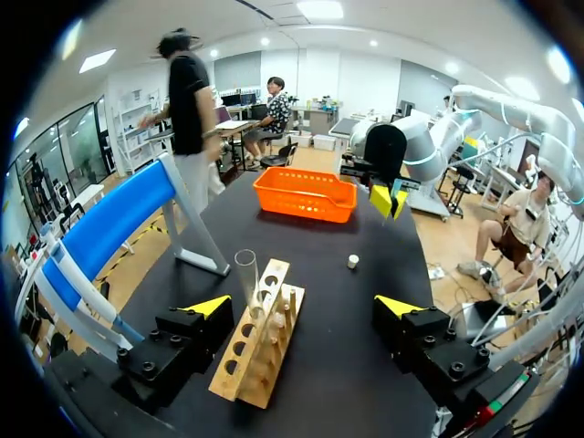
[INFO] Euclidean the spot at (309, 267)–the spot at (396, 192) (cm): 27.1
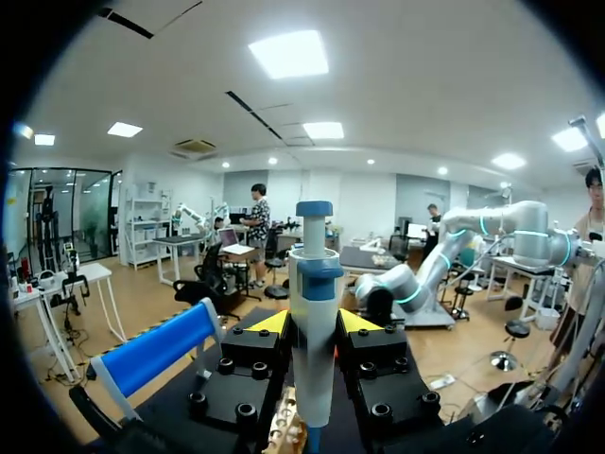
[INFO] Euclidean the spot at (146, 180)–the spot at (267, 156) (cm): 298.6
